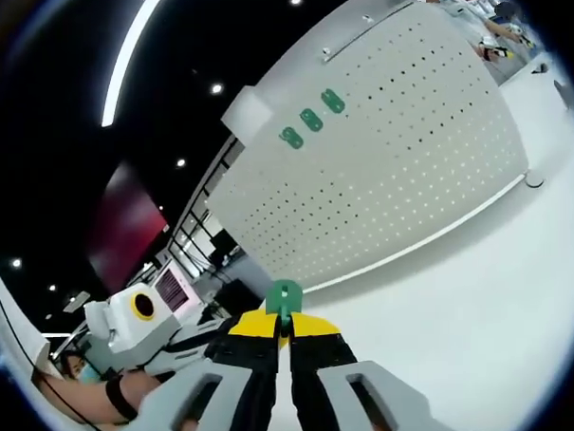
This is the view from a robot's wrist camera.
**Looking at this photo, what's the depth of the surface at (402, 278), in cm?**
30.6 cm

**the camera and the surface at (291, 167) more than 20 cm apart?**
yes

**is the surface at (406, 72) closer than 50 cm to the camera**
yes

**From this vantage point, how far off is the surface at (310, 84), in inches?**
11.3 in

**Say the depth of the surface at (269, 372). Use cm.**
5.5 cm

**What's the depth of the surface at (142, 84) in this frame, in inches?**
61.6 in

